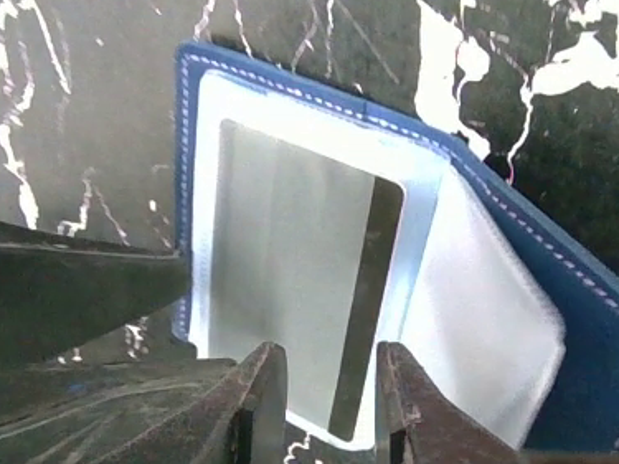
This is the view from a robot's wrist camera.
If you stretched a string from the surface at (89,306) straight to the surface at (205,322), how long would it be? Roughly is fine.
Straight line: 40 mm.

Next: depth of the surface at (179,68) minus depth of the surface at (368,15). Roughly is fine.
The gap is 41 mm.

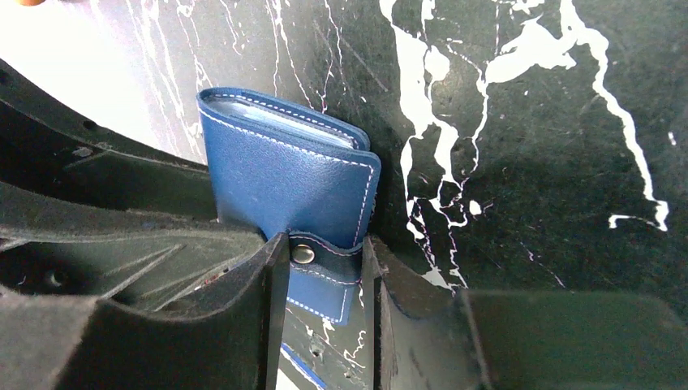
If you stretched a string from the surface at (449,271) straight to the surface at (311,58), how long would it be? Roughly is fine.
Straight line: 93 mm.

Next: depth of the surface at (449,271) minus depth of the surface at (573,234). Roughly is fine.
The gap is 37 mm.

